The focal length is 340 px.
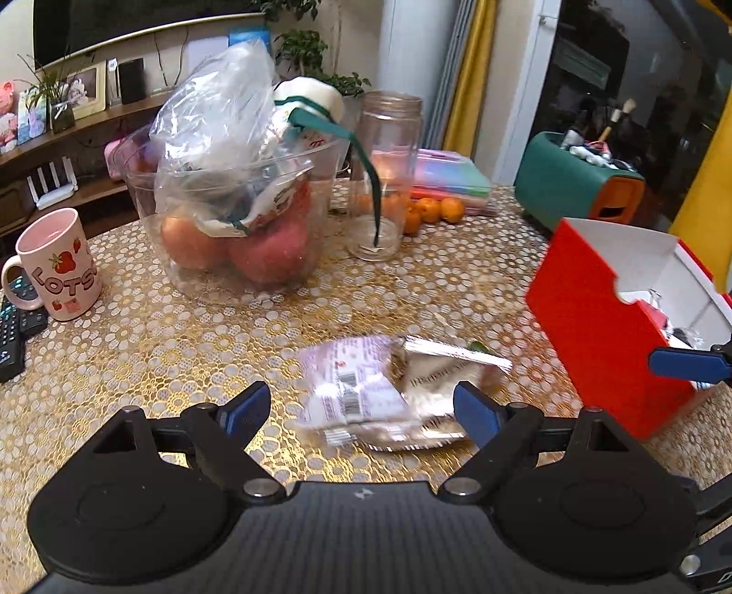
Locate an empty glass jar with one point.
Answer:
(384, 178)

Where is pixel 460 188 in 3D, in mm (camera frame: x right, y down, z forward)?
(137, -162, 447)

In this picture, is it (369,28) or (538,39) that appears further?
(369,28)

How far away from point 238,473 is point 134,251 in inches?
15.81

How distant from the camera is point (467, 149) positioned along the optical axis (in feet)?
4.78

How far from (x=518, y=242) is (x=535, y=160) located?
0.13 meters

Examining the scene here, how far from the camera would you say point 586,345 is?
0.26 metres

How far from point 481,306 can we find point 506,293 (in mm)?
44

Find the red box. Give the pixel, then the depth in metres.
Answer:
(600, 338), 0.245 metres

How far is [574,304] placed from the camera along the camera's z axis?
0.28 metres

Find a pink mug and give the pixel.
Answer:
(57, 265)

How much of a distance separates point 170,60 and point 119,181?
0.63 meters

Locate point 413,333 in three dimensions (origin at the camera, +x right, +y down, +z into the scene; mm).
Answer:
(46, 27, 308)

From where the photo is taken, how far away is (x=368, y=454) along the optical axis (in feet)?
0.73

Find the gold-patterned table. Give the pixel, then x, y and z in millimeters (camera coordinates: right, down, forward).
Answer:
[151, 360], at (-183, 49, 254)

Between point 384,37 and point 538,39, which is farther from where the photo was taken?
point 384,37

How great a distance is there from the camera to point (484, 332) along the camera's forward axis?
1.038ft

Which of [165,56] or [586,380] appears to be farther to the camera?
[165,56]

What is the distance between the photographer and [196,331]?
0.28 meters

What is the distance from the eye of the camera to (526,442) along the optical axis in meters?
0.07

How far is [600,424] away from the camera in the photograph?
76 mm

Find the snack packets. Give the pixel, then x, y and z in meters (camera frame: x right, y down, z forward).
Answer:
(389,392), at (0.016, 0.053, 0.201)
